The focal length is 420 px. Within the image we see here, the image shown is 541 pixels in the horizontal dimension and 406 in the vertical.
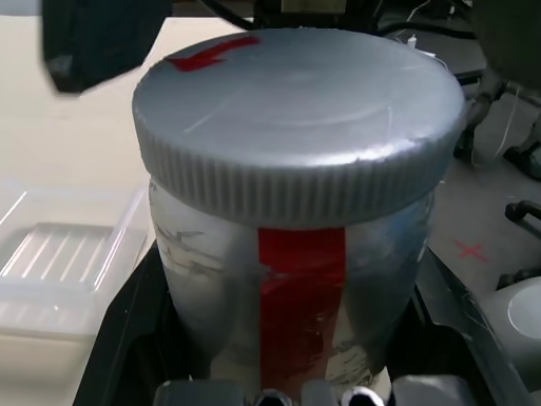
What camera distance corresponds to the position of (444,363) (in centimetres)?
7.9

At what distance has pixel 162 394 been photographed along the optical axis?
6.1cm

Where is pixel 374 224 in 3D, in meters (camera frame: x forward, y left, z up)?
(0.063, -0.016, -0.003)

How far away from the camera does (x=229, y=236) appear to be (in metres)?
0.063

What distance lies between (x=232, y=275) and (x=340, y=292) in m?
0.018

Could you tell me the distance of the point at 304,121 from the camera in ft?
0.201

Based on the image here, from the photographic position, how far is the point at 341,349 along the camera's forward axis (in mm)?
77

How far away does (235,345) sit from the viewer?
76 millimetres

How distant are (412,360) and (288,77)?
6.1cm

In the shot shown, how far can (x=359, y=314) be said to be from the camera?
0.073m

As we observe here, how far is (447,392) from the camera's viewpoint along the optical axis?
0.063m

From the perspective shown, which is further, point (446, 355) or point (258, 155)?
point (446, 355)

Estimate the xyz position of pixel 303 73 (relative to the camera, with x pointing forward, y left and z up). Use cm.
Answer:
(7.3, -0.6, 2.3)

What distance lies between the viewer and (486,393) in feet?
0.219

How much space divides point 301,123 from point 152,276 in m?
0.050

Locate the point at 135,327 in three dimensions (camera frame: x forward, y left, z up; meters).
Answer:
(0.077, 0.026, -0.024)

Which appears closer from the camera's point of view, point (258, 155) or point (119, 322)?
point (258, 155)

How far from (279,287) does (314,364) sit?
22mm

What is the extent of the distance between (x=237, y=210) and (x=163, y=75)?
31 mm
